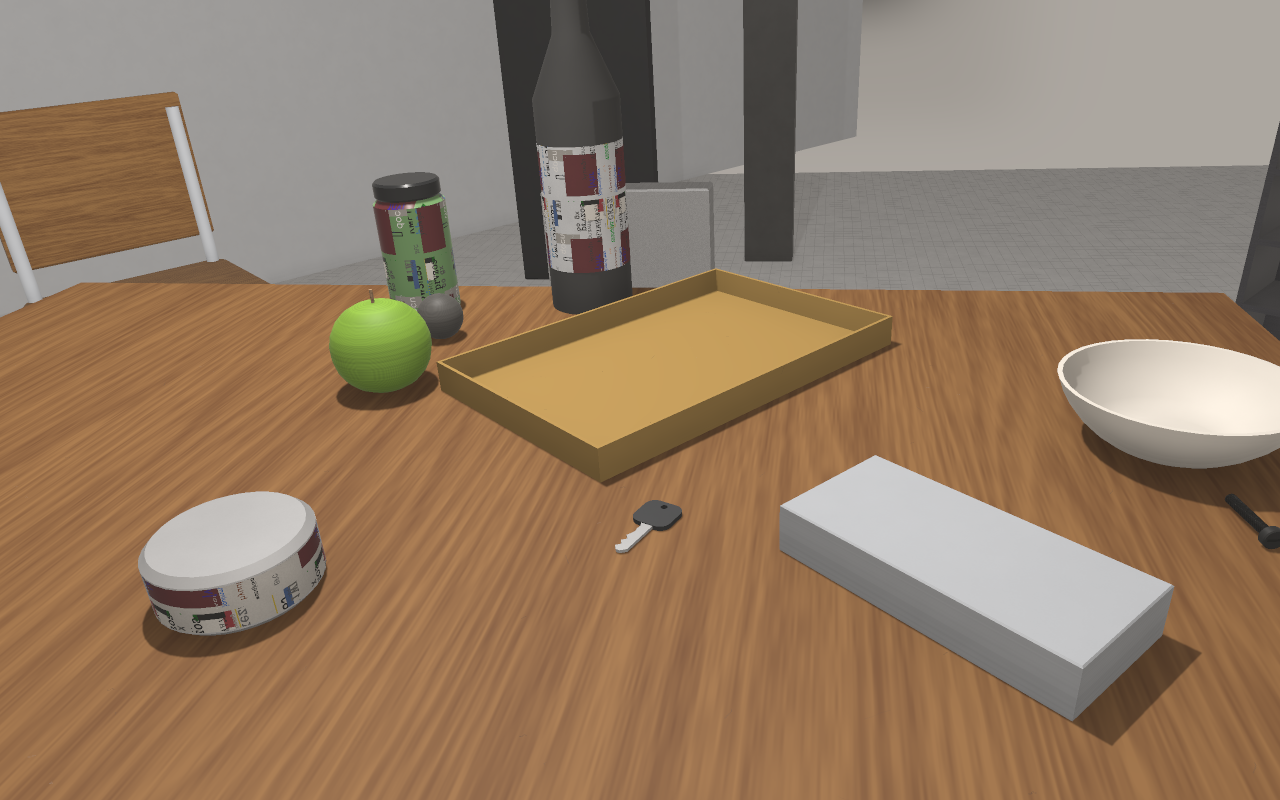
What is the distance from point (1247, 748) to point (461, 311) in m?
0.617

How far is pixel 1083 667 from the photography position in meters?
0.347

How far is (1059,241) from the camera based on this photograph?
11.395 feet

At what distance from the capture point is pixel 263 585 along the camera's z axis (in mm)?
433

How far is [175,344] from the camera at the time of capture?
2.657 feet

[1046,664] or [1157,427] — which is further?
[1157,427]

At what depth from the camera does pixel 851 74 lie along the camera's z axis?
5.529 m

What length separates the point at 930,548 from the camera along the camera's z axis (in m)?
0.421

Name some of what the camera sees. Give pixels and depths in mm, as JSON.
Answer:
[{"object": "ball", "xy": [441, 315], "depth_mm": 760}, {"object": "box", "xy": [979, 581], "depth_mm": 397}]

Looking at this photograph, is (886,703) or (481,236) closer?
(886,703)

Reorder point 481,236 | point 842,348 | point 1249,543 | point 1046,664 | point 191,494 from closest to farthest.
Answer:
point 1046,664 < point 1249,543 < point 191,494 < point 842,348 < point 481,236

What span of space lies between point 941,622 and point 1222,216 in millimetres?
4045

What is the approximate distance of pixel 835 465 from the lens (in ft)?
1.809

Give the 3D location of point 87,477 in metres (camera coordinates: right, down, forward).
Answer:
(-0.365, 0.051, 0.592)

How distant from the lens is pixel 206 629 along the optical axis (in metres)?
0.431

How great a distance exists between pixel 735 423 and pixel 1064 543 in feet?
0.781

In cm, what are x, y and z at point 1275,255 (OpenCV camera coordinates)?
(144.1, -32.8, 203.0)

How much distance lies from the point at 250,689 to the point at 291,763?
0.055 m
